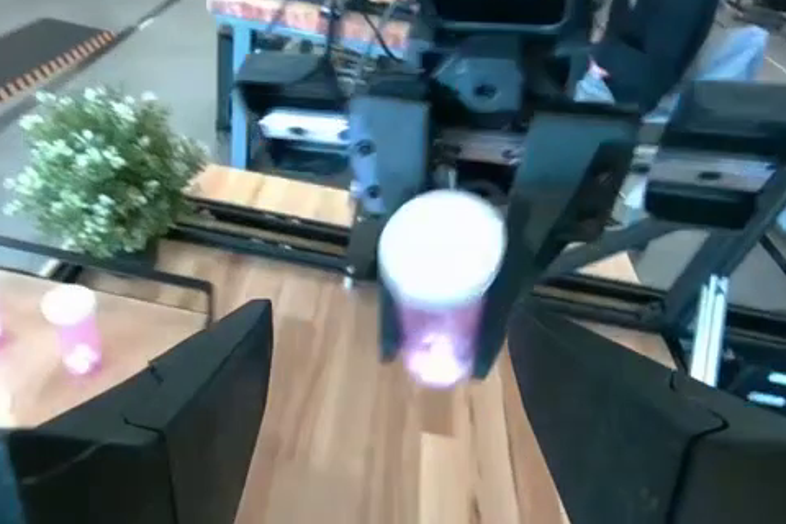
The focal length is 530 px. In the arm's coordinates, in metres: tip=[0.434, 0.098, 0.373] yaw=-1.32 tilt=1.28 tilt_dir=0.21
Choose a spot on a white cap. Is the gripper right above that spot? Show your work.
White cap: at (442, 238)
Spot straight below the gripper: below the picture
Gap right in the picture ≈ 0.008 m
Gap up in the picture ≈ 0.020 m
Picture right, in the arm's axes = (cos(yaw), sin(yaw)) = (cos(-1.32), sin(-1.32)) = (0.248, -0.969)
Picture up, in the arm's axes = (-sin(yaw), cos(yaw)) = (0.969, 0.248)
Move = gap right · picture right + gap up · picture up = 0.008 · (0.248, -0.969) + 0.020 · (0.969, 0.248) = (0.021, -0.003) m
Target = tip + move = (0.434, 0.098) + (0.021, -0.003) = (0.455, 0.095) m
Distance to move = √(0.021² + (-0.003)²) = 0.021 m
Lined up (within 0.02 m)? 0.021 ≥ 0.02, so no
